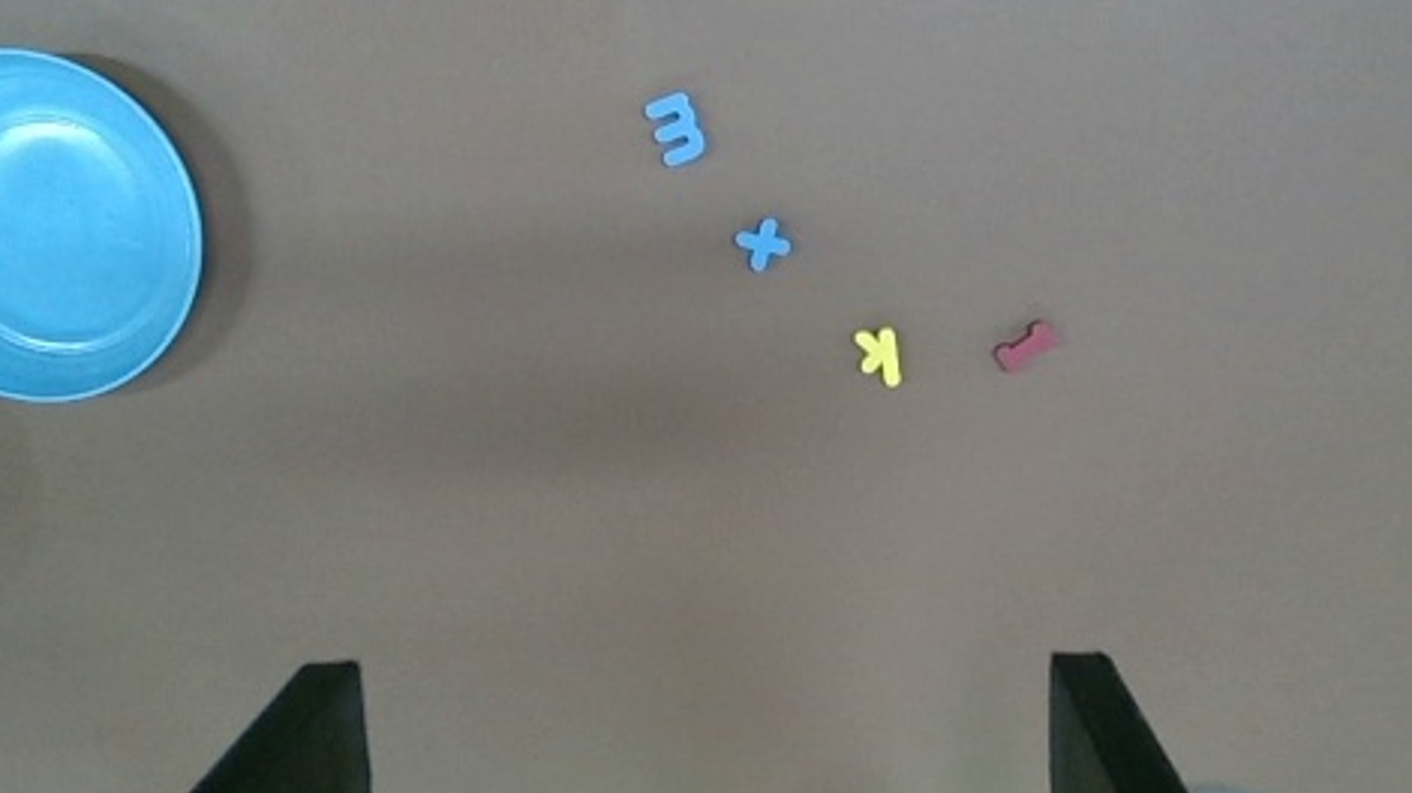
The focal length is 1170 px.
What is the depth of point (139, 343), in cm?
65.6
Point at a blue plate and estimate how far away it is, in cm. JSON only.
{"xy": [28, 232], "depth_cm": 65.5}
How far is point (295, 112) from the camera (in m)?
0.646
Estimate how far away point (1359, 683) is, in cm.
68.5
